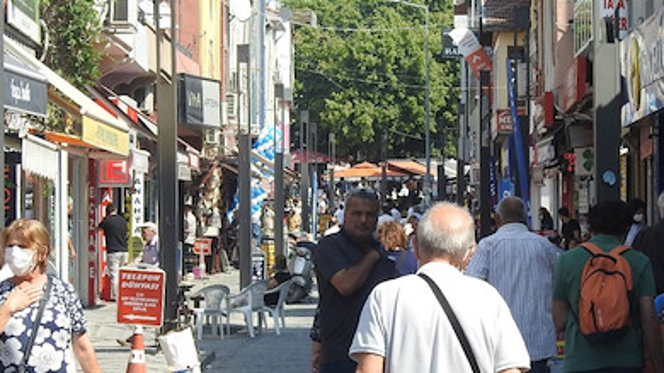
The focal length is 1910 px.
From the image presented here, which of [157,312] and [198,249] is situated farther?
[198,249]

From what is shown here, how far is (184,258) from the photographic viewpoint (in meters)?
44.1

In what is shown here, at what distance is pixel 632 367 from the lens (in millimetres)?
9319

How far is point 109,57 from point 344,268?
24.7 meters

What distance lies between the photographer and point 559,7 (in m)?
43.3

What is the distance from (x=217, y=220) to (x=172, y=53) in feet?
83.0

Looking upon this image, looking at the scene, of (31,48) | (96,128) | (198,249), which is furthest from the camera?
(198,249)

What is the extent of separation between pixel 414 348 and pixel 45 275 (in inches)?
116

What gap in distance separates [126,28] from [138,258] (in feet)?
18.0

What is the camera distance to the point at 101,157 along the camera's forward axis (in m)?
31.0

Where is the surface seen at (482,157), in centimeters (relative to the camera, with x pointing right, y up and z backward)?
(297, 57, -3752)

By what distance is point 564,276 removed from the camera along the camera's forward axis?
965 cm

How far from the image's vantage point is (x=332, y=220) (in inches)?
1610

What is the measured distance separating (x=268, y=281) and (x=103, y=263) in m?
6.65

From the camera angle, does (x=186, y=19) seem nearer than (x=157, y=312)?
No

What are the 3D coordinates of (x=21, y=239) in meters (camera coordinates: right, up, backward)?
(-1.42, -0.24, -8.73)

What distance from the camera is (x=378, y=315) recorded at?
6450mm

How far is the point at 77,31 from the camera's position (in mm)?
28801

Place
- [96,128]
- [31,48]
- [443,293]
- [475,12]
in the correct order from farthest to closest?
1. [475,12]
2. [31,48]
3. [96,128]
4. [443,293]

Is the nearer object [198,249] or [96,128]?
[96,128]

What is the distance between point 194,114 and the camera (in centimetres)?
4492

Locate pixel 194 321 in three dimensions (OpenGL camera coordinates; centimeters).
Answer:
(-191, -187, -2656)

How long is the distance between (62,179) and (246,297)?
4.72 meters
